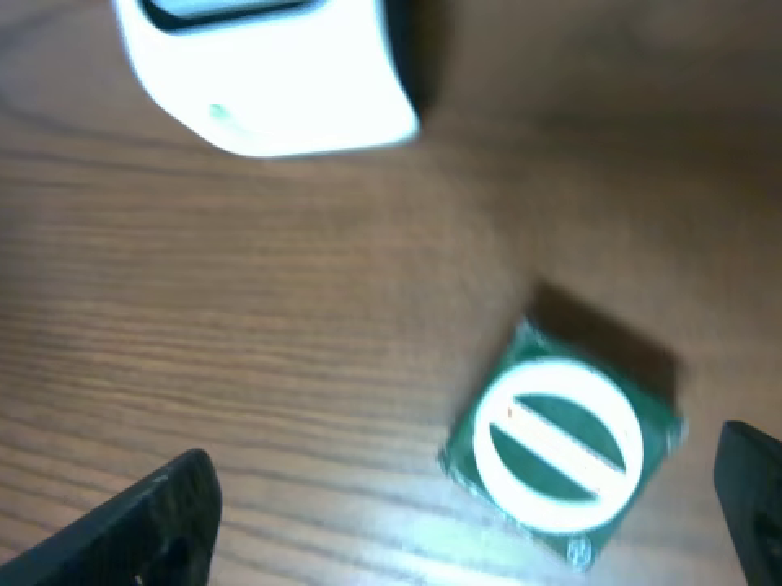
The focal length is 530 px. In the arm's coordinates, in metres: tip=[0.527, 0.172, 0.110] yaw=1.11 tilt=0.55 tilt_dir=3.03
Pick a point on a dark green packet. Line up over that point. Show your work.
Dark green packet: pixel (569, 432)
Where the gripper would land: (504, 415)
Error right in the image ≈ 0.022 m
Error up in the image ≈ -0.005 m
Image right, in the arm's axes = (cos(yaw), sin(yaw)) = (cos(1.11), sin(1.11)) = (0.445, 0.896)
Image up, in the arm's axes = (-sin(yaw), cos(yaw)) = (-0.896, 0.445)
Move = error right · image right + error up · image up = 0.022 · (0.445, 0.896) + (-0.005) · (-0.896, 0.445) = (0.014, 0.017) m
Goal = tip + move = (0.527, 0.172) + (0.014, 0.017) = (0.541, 0.189) m
Distance to move = √(0.014² + 0.017²) = 0.022 m
Lined up already (within 0.02 m)? 0.022 ≥ 0.02, so no
